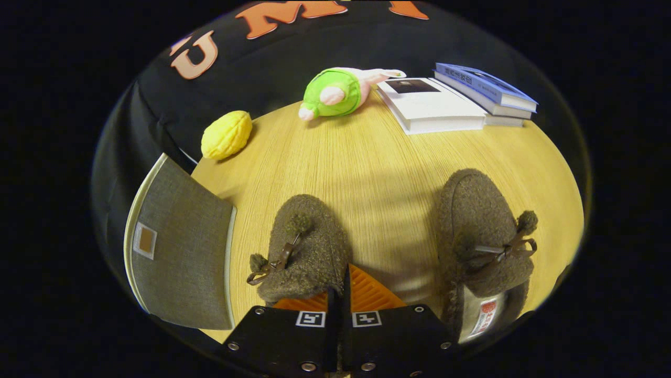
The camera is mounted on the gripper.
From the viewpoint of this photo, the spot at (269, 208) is 25.0 cm away.
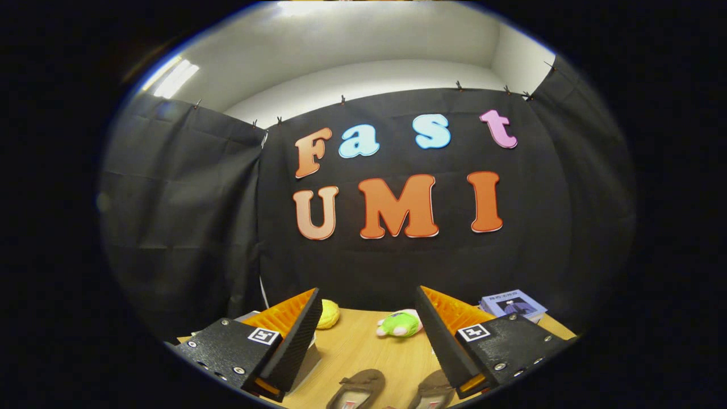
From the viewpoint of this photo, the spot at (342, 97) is 109.3 cm away.
